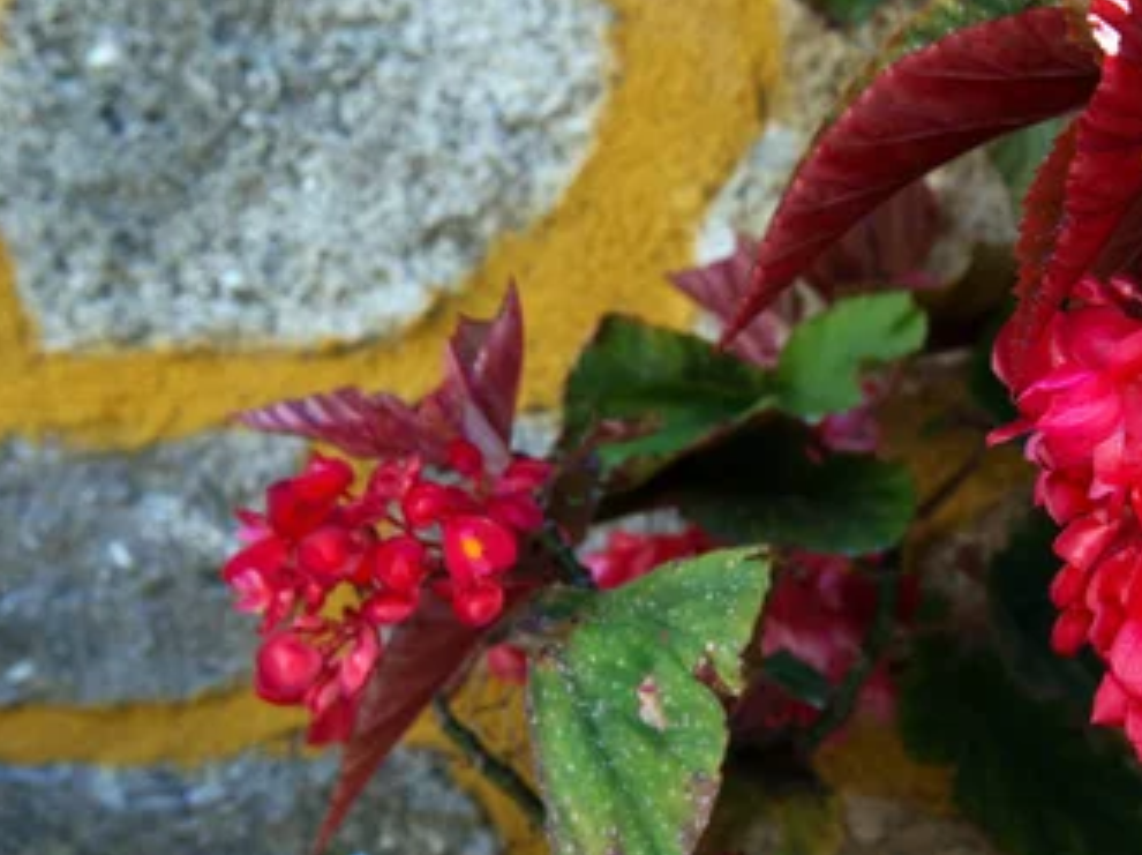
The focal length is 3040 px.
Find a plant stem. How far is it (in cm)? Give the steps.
Pixel: (489, 763)
Opposite edges: (434, 700), (545, 825)
Apparent span = sqrt((545 - 434)**2 + (825 - 700)**2) = 167 px
Real span ~ 4.4 cm
Distance = focal length * real span / apparent span = 3040 * 4.4 / 167 = 80.1 cm
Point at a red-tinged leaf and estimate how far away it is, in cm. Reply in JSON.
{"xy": [1122, 74], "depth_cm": 59.5}
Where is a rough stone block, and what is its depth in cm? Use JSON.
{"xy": [292, 53], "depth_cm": 93.3}
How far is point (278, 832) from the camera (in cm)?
90.8
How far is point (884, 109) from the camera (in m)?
0.648
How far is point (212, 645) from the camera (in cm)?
92.7
